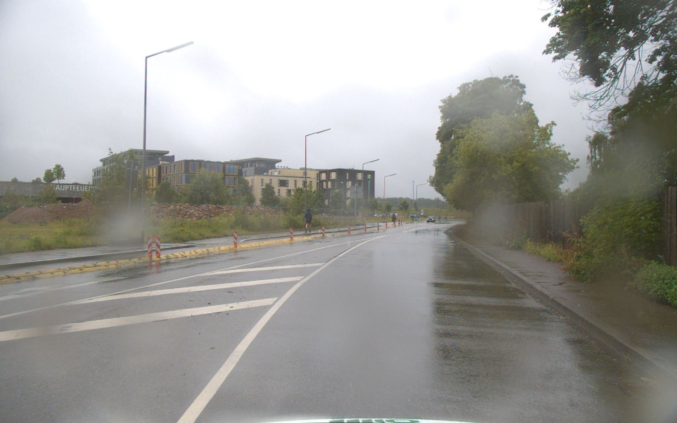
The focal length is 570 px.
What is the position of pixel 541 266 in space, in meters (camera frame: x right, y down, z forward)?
(5.58, 1.57, 16.11)

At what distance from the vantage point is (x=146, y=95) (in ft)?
87.0

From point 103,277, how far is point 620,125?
2152 centimetres

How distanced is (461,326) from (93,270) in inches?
415

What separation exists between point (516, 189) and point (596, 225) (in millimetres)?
25814

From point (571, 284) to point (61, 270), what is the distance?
1247cm

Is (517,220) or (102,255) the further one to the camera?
(517,220)

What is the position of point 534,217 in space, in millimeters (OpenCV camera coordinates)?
(8267, 384, 24770)

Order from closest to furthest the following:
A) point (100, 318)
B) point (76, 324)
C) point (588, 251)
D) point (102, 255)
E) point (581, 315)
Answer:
point (76, 324), point (100, 318), point (581, 315), point (588, 251), point (102, 255)

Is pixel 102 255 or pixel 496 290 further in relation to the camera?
pixel 102 255

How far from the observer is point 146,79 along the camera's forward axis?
26517 millimetres

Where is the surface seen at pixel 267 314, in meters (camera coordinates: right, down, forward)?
(-1.13, 1.49, 8.36)

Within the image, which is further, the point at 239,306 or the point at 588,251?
the point at 588,251

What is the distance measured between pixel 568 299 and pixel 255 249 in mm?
16667

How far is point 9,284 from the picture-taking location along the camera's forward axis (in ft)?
39.2

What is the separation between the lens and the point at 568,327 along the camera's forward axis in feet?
27.0

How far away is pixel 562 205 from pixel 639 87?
1137 centimetres

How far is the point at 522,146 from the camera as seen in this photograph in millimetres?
41626

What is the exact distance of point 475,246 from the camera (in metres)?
26.6

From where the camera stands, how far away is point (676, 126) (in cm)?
1285

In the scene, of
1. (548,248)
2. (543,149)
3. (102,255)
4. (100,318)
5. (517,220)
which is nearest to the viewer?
(100,318)

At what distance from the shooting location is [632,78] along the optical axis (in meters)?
25.4

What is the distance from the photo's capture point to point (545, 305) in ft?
33.7
